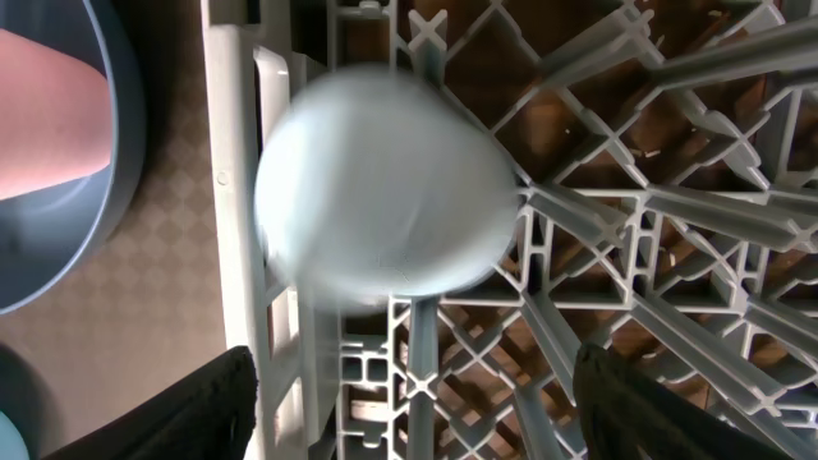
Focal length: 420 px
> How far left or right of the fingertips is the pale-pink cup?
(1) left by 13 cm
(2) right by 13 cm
(1) left by 13 cm
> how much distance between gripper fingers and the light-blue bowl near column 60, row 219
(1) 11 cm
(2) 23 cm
(2) 23 cm
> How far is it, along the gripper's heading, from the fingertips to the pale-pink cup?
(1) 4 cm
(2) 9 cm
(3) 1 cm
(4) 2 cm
(2) 9 cm
